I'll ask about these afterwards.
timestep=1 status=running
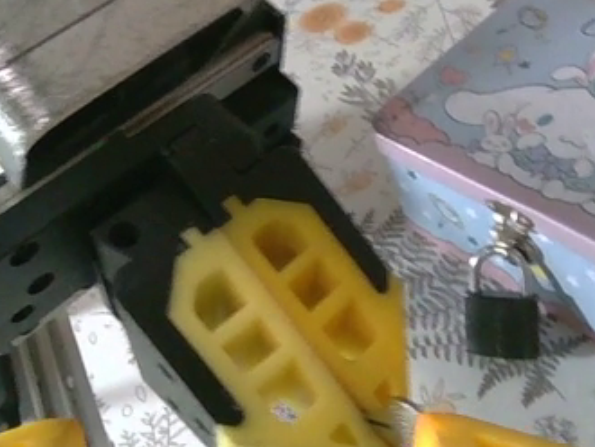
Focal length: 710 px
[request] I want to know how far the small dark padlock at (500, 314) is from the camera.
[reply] 0.316 m.
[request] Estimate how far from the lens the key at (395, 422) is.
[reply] 0.148 m.
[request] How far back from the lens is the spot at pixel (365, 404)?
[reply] 0.146 m.
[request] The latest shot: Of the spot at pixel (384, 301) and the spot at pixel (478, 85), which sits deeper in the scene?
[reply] The spot at pixel (478, 85).
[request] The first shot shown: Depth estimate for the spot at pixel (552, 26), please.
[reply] 0.354 m.
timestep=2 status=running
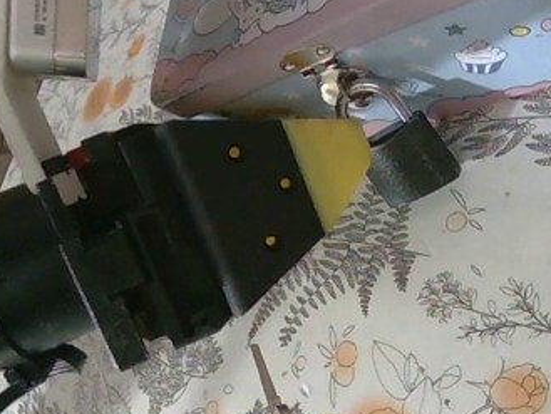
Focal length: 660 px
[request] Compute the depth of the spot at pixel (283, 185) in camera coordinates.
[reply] 0.201 m.
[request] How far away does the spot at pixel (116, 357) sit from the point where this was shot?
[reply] 0.186 m.
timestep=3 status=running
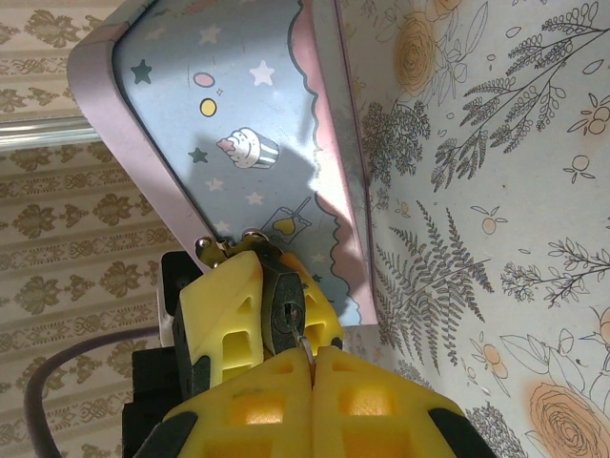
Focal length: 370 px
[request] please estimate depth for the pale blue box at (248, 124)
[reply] 0.113 m.
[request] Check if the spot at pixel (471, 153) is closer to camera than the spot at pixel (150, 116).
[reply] Nope.
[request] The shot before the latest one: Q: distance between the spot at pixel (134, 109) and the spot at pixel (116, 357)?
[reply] 0.311 m.
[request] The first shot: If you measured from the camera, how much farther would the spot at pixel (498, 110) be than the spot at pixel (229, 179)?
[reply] 0.181 m.
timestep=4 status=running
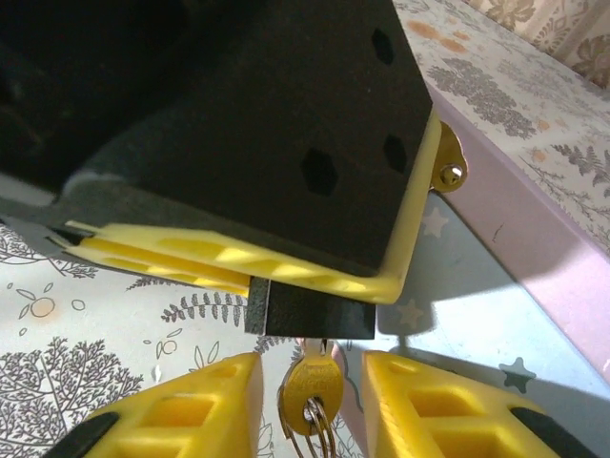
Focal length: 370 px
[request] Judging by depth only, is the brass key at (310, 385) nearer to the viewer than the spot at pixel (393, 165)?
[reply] Nope.
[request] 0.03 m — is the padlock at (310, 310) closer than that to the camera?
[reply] Nope.
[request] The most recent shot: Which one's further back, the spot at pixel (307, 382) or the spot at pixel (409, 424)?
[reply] The spot at pixel (307, 382).
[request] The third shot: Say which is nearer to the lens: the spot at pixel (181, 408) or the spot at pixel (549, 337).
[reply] The spot at pixel (181, 408).
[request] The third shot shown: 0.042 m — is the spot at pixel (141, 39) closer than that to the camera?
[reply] Nope.
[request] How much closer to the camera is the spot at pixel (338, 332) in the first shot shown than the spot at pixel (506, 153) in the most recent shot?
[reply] 0.167 m.
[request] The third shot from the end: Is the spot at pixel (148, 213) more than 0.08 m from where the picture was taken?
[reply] Yep.
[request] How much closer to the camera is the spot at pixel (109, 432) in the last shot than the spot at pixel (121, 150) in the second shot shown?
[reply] 0.123 m.
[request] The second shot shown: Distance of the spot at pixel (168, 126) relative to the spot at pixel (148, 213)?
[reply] 0.025 m.
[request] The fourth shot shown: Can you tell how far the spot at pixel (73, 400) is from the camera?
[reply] 0.143 m.
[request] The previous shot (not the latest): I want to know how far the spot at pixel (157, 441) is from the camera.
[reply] 0.058 m.
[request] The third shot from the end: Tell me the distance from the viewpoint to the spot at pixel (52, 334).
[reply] 0.210 m.
